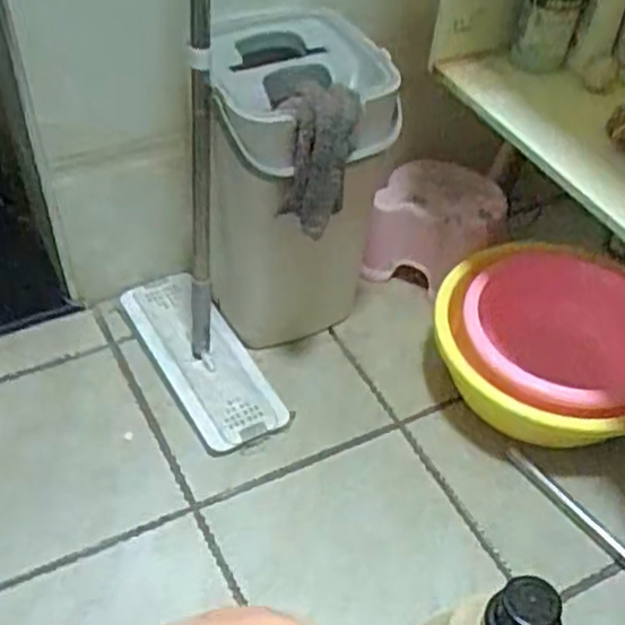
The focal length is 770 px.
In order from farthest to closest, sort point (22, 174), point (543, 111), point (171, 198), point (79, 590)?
1. point (22, 174)
2. point (171, 198)
3. point (543, 111)
4. point (79, 590)

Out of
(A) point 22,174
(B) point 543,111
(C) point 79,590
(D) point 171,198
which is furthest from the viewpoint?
(A) point 22,174

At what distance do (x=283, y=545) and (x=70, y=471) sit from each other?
282 millimetres

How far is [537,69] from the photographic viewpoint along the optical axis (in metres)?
0.97

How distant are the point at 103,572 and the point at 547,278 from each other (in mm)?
702

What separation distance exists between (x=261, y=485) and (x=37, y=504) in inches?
10.85

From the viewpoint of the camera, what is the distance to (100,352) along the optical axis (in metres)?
1.11

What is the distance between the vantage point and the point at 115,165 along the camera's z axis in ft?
3.52

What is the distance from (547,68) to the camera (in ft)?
3.21

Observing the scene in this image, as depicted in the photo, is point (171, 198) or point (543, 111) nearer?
point (543, 111)

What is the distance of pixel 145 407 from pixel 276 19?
0.51 metres

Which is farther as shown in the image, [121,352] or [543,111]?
[121,352]

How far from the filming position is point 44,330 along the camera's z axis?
1119mm

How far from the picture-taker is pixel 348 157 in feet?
2.95

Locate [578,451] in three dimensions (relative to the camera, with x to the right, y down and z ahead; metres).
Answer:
(0.348, 0.183, 1.004)

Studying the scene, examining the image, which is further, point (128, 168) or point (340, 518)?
point (128, 168)

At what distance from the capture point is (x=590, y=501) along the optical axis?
983 millimetres

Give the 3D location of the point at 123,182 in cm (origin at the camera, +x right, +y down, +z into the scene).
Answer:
(-26.0, -17.6, 109.2)

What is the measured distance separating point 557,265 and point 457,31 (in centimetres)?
34.3

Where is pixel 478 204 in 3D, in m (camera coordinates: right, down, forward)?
(0.251, -0.161, 1.203)

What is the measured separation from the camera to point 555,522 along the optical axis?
962mm

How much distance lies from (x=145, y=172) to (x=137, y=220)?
8.2 cm

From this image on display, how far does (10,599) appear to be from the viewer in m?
0.84
